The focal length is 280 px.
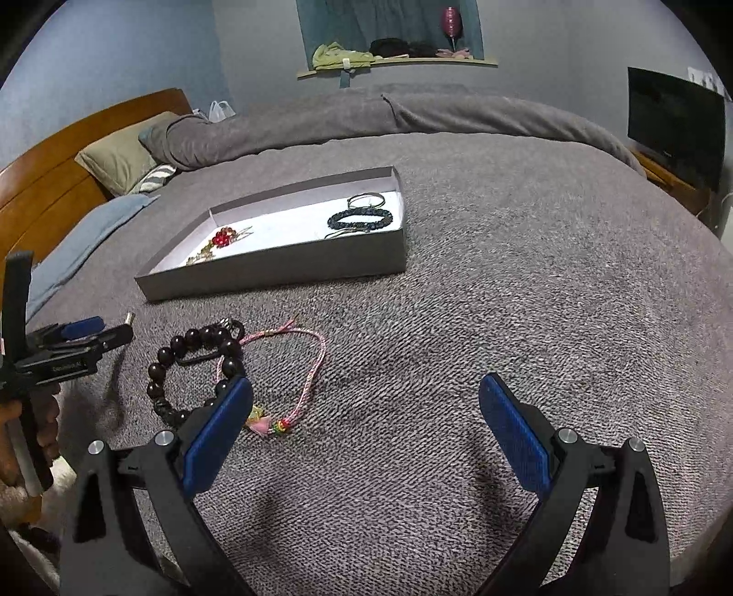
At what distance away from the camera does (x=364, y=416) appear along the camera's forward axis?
0.142m

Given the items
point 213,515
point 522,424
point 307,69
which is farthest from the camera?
point 307,69

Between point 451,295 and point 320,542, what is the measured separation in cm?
16.7

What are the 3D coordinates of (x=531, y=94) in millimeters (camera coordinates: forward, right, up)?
(1544, 1391, 1703)

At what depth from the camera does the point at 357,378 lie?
155mm

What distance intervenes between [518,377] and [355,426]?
95 mm

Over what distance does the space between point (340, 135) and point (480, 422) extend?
0.820 metres

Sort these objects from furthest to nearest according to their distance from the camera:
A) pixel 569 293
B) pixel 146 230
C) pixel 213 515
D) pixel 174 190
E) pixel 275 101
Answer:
pixel 275 101
pixel 174 190
pixel 146 230
pixel 569 293
pixel 213 515

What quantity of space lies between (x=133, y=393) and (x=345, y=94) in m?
1.364

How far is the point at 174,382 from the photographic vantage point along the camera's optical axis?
0.547 ft

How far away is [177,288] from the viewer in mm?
239

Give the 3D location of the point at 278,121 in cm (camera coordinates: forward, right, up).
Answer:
(79.0, -28.8, 60.9)

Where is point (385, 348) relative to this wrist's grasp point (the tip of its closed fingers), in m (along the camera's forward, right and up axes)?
(0.033, 0.012, 0.009)

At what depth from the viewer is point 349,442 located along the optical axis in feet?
0.443

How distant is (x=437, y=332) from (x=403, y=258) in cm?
6.8

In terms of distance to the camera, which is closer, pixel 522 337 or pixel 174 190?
pixel 522 337

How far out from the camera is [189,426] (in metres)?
0.069

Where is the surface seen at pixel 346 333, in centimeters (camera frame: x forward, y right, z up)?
(17.5, -1.0, -2.0)

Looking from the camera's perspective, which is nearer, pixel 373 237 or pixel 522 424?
pixel 522 424

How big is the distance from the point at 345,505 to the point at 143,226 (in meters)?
0.754

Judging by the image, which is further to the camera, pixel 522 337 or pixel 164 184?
pixel 164 184

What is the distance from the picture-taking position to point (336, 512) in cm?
11.1

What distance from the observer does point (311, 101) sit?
1.061 m

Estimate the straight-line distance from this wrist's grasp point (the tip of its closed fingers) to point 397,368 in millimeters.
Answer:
31

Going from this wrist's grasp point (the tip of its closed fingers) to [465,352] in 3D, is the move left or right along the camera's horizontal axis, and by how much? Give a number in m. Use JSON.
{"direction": "right", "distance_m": 0.058}

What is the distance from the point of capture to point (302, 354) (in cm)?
16.8

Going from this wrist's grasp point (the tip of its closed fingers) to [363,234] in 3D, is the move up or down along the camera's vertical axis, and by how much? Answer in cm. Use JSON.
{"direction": "up", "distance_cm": 8.3}
